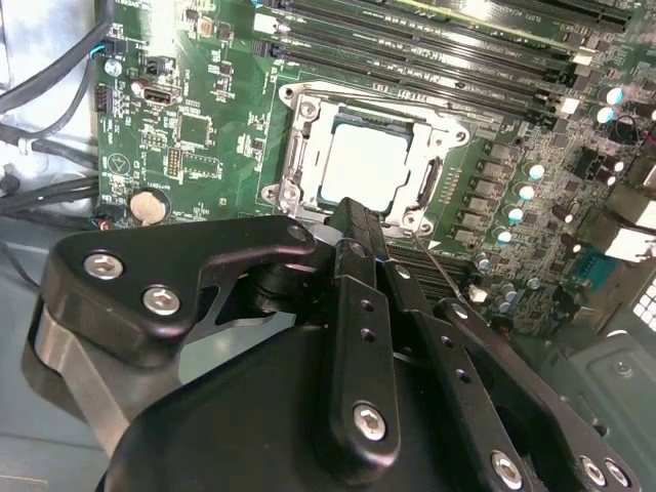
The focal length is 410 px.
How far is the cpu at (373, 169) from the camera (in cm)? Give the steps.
Real size ~ 4.4 cm
Edge pixels: (328, 160), (406, 177)
Apparent size = sqrt((406 - 328)**2 + (177 - 160)**2) = 80 px
Depth = focal length * real size / apparent size = 410 * 4.4 / 80 = 22.6 cm
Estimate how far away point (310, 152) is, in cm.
21.8
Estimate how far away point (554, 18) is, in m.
0.19
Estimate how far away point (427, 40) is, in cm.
19.6
